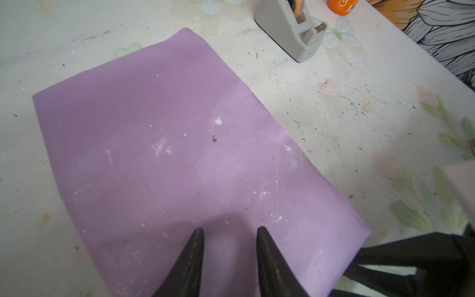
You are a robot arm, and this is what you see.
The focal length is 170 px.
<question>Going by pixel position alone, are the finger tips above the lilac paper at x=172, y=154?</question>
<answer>no</answer>
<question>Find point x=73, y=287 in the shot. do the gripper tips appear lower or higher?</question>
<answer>higher</answer>
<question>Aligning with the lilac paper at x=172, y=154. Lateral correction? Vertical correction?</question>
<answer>left 3.7 centimetres, then up 3.3 centimetres</answer>
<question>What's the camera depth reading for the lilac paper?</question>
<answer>10.9 centimetres</answer>
